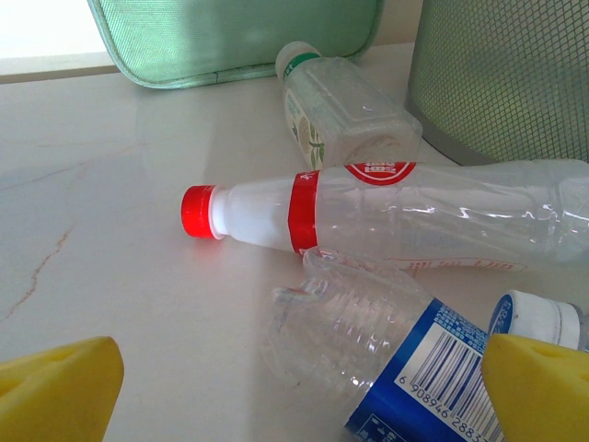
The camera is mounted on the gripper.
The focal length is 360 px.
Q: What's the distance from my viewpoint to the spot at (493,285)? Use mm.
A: 190 mm
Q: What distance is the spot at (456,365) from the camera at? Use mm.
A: 106 mm
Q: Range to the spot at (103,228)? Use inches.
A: 8.5 in
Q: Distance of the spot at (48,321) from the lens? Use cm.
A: 17.3 cm
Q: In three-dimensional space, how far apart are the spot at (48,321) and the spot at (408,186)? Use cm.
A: 18.3 cm
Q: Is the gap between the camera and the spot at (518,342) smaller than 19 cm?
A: yes
